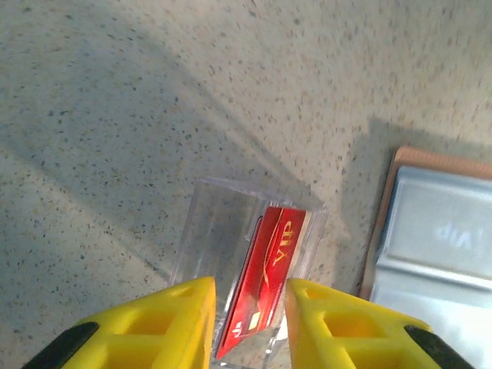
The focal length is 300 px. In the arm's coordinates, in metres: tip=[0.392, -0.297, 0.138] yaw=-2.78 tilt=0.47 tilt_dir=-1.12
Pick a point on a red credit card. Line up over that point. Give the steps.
Red credit card: pixel (264, 274)
Where the gripper would land: (256, 247)
Offset right in the image ≈ 0.004 m
Offset up in the image ≈ -0.021 m
Image right, in the arm's axes = (cos(yaw), sin(yaw)) = (cos(-2.78), sin(-2.78)) = (-0.935, -0.354)
Image up, in the arm's axes = (-sin(yaw), cos(yaw)) = (0.354, -0.935)
Move = offset right × image right + offset up × image up = 0.004 × (-0.935, -0.354) + (-0.021) × (0.354, -0.935) = (-0.011, 0.018) m
Target = tip + move = (0.392, -0.297) + (-0.011, 0.018) = (0.381, -0.279) m
Distance to move = √((-0.011)² + 0.018²) = 0.021 m
Lined up before the move (within 0.02 m)? 0.021 ≥ 0.02, so no
